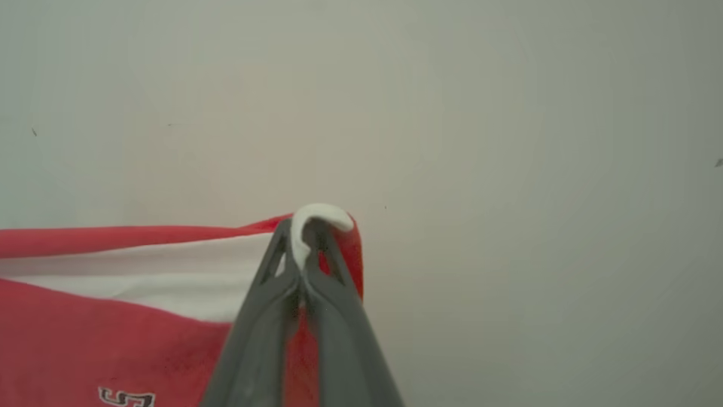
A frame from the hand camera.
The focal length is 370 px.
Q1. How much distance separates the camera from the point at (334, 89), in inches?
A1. 13.6 inches.

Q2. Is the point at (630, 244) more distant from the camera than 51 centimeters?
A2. No.

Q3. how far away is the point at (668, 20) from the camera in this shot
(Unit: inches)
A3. 9.9 inches.

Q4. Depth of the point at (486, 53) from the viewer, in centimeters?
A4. 28.0 centimeters.

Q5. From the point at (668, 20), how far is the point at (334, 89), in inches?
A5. 9.3 inches.

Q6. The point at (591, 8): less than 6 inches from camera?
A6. No.

